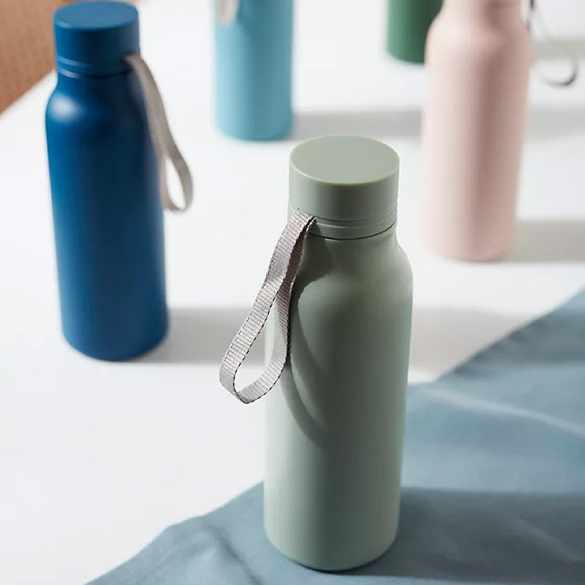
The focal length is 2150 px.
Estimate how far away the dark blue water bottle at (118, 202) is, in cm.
125.7
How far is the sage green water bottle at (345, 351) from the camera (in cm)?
110.8
